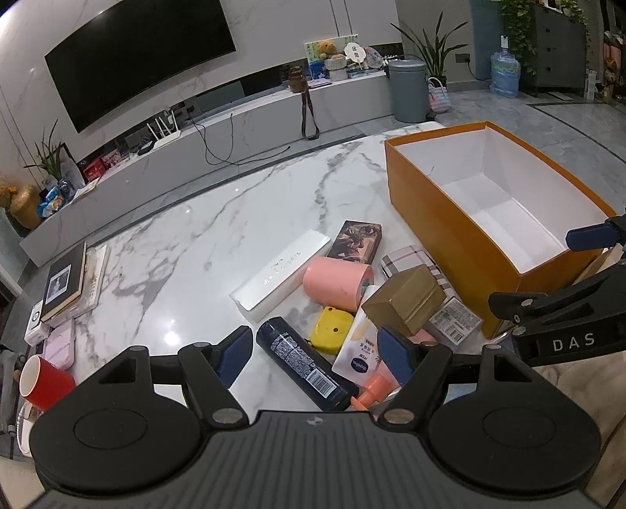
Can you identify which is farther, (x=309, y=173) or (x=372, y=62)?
(x=372, y=62)

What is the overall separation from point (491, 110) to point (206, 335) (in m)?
2.313

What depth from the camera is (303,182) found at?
0.598 metres

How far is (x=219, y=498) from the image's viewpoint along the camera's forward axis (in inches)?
1.39

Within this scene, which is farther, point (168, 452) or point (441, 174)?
point (441, 174)

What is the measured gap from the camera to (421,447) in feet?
0.159

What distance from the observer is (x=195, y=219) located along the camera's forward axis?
1.966 feet

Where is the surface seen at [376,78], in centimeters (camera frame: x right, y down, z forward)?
(41.5, -119.9, 161.0)

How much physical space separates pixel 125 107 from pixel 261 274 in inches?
74.84

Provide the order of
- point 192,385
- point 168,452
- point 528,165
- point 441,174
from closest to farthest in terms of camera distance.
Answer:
point 168,452
point 192,385
point 528,165
point 441,174

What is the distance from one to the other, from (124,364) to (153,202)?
1.971 m

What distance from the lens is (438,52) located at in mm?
1561

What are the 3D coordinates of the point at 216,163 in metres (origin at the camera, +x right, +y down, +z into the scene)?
(-0.622, -0.624, 1.728)

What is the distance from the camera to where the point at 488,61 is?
1.801 metres

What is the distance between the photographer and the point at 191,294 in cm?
44.4

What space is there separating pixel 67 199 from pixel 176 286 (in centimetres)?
198.6

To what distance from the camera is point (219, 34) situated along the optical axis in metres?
1.306

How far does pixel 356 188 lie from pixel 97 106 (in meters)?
1.912

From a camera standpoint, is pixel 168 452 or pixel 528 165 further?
pixel 528 165

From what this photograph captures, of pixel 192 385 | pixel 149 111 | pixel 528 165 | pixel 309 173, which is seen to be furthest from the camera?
pixel 149 111

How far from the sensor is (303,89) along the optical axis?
62.53 inches

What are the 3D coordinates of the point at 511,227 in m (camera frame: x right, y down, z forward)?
(0.314, -0.054, 0.382)

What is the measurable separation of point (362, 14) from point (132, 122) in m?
1.742
